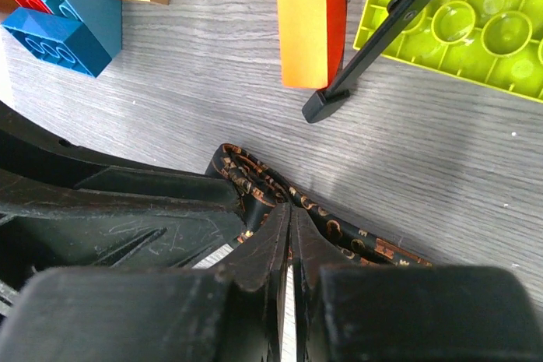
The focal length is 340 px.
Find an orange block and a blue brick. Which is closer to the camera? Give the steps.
Orange block: pixel (310, 7), depth ≈ 13.0 cm
Blue brick: pixel (58, 39), depth ≈ 20.8 cm
Compare the depths: 13.0 < 20.8
Closer to the camera: orange block
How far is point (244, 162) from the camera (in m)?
0.19
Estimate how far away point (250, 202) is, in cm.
16.7
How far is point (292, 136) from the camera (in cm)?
17.2
